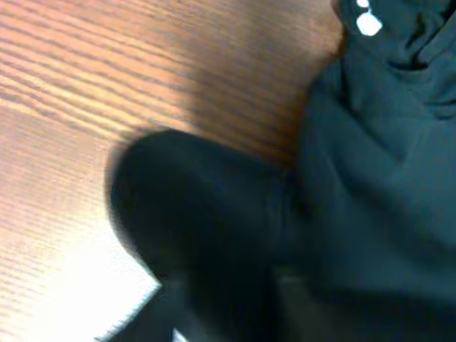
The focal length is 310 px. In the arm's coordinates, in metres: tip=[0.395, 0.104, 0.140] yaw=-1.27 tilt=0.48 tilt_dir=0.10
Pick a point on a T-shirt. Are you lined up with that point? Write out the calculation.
T-shirt: at (401, 171)
Spot straight below the gripper: (211, 219)
Offset right in the image ≈ 0.149 m
Offset up in the image ≈ 0.036 m
Image right, in the arm's axes = (cos(yaw), sin(yaw)) = (cos(-1.27), sin(-1.27)) = (0.296, -0.955)
Image up, in the arm's axes = (-sin(yaw), cos(yaw)) = (0.955, 0.296)
Move = offset right × image right + offset up × image up = 0.149 × (0.296, -0.955) + 0.036 × (0.955, 0.296) = (0.078, -0.132) m
Target = tip + move = (0.395, 0.104) + (0.078, -0.132) = (0.473, -0.028) m
Distance to move = √(0.078² + (-0.132)²) = 0.153 m
Lined up (within 0.02 m)? 0.153 ≥ 0.02, so no
